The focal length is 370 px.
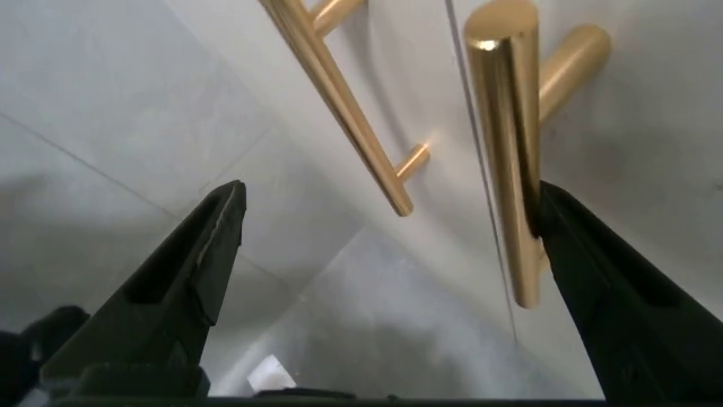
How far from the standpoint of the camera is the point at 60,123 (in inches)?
16.65

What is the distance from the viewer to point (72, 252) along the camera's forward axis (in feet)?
1.675

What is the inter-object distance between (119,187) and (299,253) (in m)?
0.368

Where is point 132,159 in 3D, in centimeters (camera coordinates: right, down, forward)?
(-30.3, -5.7, 49.0)

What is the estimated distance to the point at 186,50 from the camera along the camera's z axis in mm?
462

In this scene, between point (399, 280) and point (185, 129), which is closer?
point (185, 129)

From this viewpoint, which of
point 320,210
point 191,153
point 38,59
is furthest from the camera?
point 320,210

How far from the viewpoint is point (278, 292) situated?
2.623 feet

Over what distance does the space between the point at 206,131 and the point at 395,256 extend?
0.460 m

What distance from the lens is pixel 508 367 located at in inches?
24.47

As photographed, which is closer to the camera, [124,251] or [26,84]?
[26,84]

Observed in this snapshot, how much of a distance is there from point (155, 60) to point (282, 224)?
0.351 metres

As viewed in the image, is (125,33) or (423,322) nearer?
(125,33)

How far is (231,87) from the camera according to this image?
51.6 centimetres

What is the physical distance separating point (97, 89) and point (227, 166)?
0.195 meters

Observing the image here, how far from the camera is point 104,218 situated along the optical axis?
510mm

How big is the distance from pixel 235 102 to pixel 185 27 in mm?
113

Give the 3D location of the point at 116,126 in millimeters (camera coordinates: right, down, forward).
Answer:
(-303, -96, 458)

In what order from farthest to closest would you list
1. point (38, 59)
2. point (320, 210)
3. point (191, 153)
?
point (320, 210) > point (191, 153) > point (38, 59)

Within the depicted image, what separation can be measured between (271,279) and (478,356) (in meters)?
0.425

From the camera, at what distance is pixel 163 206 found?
549 mm

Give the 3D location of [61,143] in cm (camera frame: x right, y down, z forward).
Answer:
(-35.3, -7.1, 43.4)

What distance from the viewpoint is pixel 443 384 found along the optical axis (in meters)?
0.658
